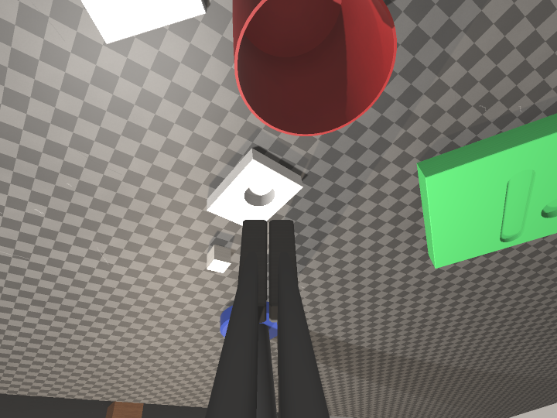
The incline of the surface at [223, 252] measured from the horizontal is 90°.
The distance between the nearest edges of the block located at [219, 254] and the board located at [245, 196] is 51 mm.
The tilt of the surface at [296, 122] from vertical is 0°.
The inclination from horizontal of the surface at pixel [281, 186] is 0°.
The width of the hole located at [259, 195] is 27 mm.
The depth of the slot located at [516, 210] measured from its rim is 5 mm.
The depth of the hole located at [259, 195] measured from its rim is 14 mm.
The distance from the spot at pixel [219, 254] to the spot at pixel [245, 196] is 85 mm.
